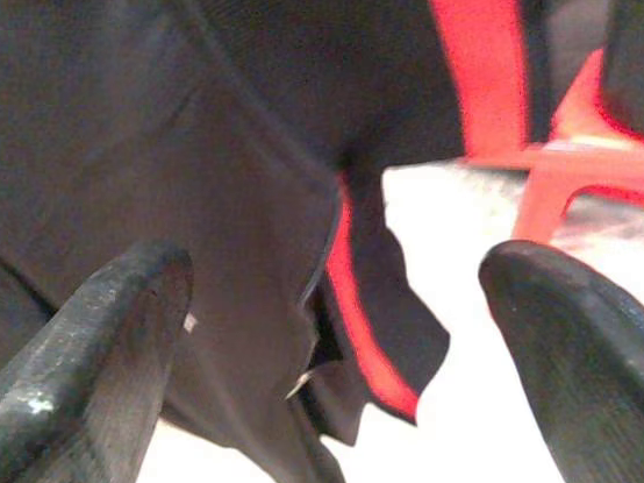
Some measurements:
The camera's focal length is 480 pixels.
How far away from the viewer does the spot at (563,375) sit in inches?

2.9 in.

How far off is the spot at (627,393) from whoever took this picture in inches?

2.4 in.

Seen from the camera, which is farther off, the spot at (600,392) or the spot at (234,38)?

The spot at (234,38).

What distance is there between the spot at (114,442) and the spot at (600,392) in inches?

2.7 in.

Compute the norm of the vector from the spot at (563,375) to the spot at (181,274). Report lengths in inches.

2.7 in.

